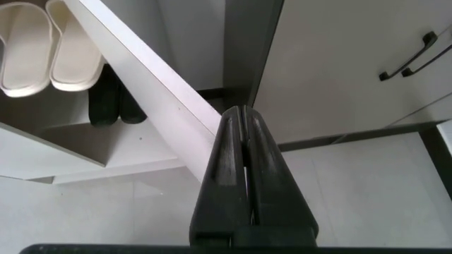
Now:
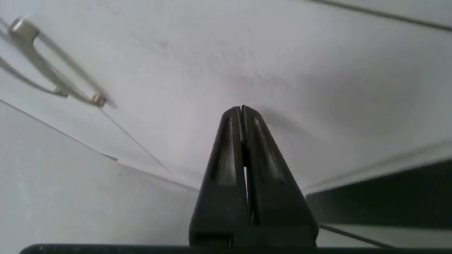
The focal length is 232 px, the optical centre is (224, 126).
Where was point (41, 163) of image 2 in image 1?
out of view
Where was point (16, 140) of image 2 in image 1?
out of view
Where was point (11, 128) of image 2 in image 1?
out of view
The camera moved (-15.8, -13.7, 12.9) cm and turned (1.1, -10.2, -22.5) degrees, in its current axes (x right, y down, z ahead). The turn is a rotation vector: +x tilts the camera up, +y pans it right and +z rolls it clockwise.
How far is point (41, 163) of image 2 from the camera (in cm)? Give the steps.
In image 1: out of view, so can't triangulate
Estimated depth ~ 86.9 cm
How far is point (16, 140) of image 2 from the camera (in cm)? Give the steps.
In image 1: out of view, so can't triangulate
Estimated depth ~ 89.6 cm
